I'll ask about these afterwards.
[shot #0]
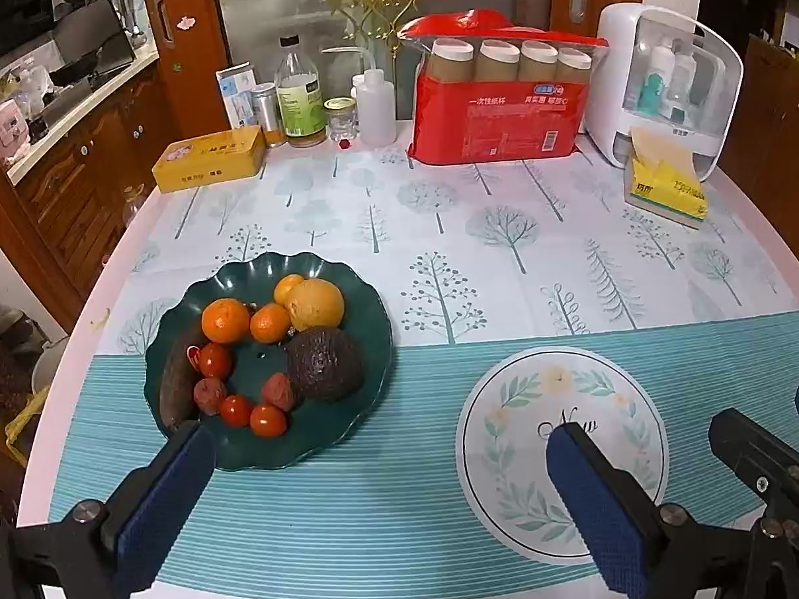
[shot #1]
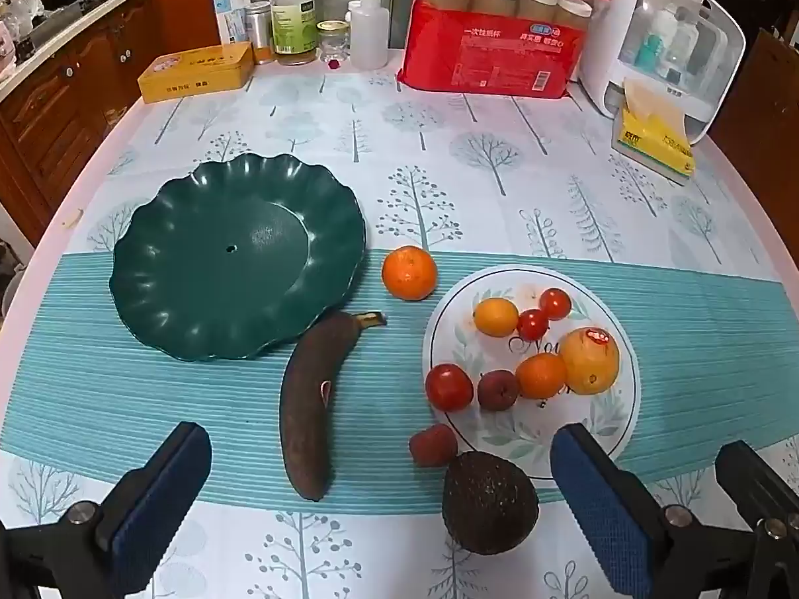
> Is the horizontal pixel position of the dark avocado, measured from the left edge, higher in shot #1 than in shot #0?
yes
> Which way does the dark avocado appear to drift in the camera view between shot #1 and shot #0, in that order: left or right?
left
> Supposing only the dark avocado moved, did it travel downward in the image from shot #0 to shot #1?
yes
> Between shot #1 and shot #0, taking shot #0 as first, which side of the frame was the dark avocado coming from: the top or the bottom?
the top
